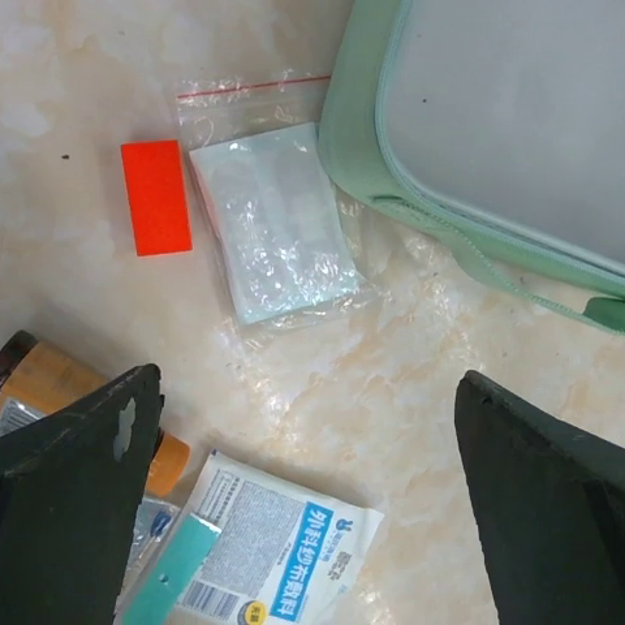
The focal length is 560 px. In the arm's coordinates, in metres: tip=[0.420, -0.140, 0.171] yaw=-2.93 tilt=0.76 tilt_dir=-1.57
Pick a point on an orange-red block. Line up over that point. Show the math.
Orange-red block: pixel (152, 156)
Where the gripper would land: (247, 314)
Error right in the image ~ -0.043 m
Error up in the image ~ 0.075 m
Image right, in the arm's axes = (cos(yaw), sin(yaw)) = (cos(-2.93), sin(-2.93)) = (-0.978, -0.210)
Image up, in the arm's axes = (-sin(yaw), cos(yaw)) = (0.210, -0.978)
Move = error right * image right + error up * image up = -0.043 * (-0.978, -0.210) + 0.075 * (0.210, -0.978) = (0.058, -0.064) m
Goal = tip + move = (0.420, -0.140) + (0.058, -0.064) = (0.478, -0.204) m
Length of the move = sqrt(0.058**2 + (-0.064)**2) = 0.086 m
Lined up to begin with (within 0.02 m)? 0.086 >= 0.02, so no
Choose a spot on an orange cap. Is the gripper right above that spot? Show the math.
Orange cap: pixel (172, 455)
Where the gripper would land: (247, 314)
Error right in the image ~ -0.039 m
Error up in the image ~ -0.065 m
Image right, in the arm's axes = (cos(yaw), sin(yaw)) = (cos(-2.93), sin(-2.93)) = (-0.978, -0.210)
Image up, in the arm's axes = (-sin(yaw), cos(yaw)) = (0.210, -0.978)
Move = error right * image right + error up * image up = -0.039 * (-0.978, -0.210) + (-0.065) * (0.210, -0.978) = (0.024, 0.072) m
Goal = tip + move = (0.420, -0.140) + (0.024, 0.072) = (0.444, -0.068) m
Length of the move = sqrt(0.024**2 + 0.072**2) = 0.076 m
Lined up (within 0.02 m)? 0.076 >= 0.02, so no
